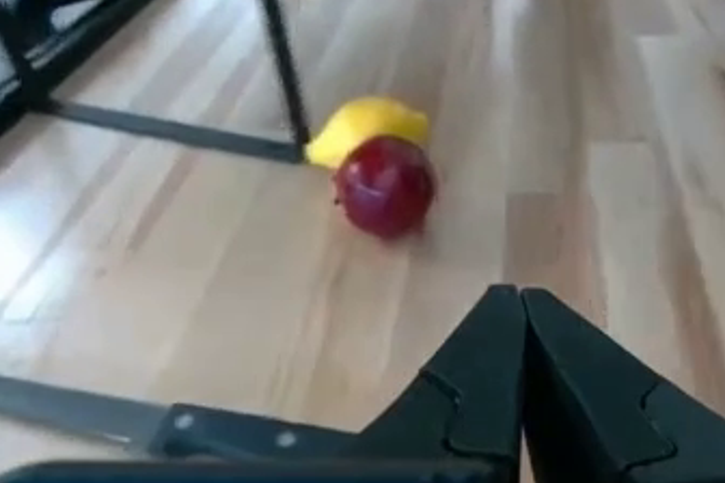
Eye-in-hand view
Making a two-panel strip of the knife at 158,430 and the red fruit at 382,180 arranged as they are in the photo, which panel goes on the left, the red fruit at 382,180 or the knife at 158,430?
The knife.
For a person standing where the camera is and facing the same way, which hand, left or right, is nearer to the knife at 158,430?
Left.
Would a line sliding down from the top of the photo reach the knife at 158,430 before the red fruit at 382,180?
No.
